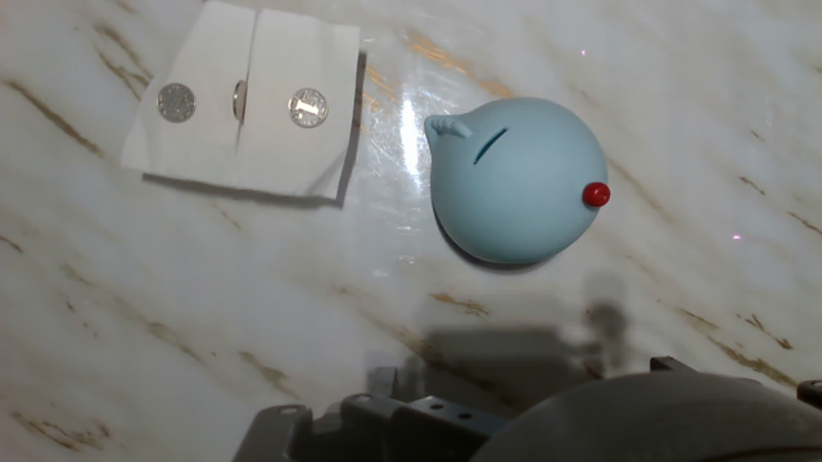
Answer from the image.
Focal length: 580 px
The coins is approximately 2.5 centimeters in width.
